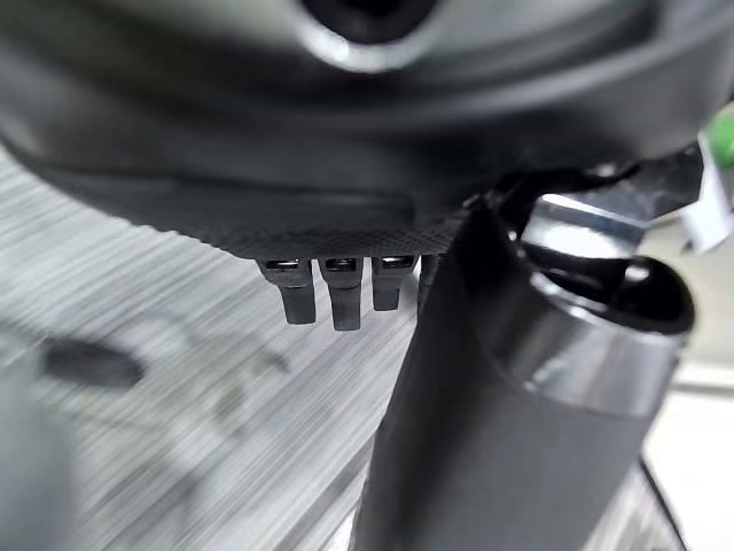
I need to know: is point <178, 491> nearer the camera than point <420, 490> is?
A) No
B) Yes
-> A
How far away from the viewer does point <406, 494> sit?
A) 300 millimeters
B) 34 millimeters
C) 71 millimeters
D) 146 millimeters
-> C
please estimate depth for point <198, 439>
A) 322 millimeters
B) 1033 millimeters
C) 577 millimeters
D) 180 millimeters
-> C
What's the camera's distance to point <64, 383>?
A) 524 millimeters
B) 244 millimeters
C) 358 millimeters
-> A
How far is point <420, 490> located from point <406, 494>, in mm?
-> 5 millimeters
What distance separates point <563, 148> from the camera?
A) 530 millimeters
B) 242 millimeters
C) 110 millimeters
D) 50 millimeters
-> D
How much distance separates the camera from point <415, 245>?
A) 89 millimeters
B) 57 millimeters
-> A
Estimate the true distance between point <563, 148> and point <178, 491>.
A) 708 millimeters
B) 329 millimeters
-> A
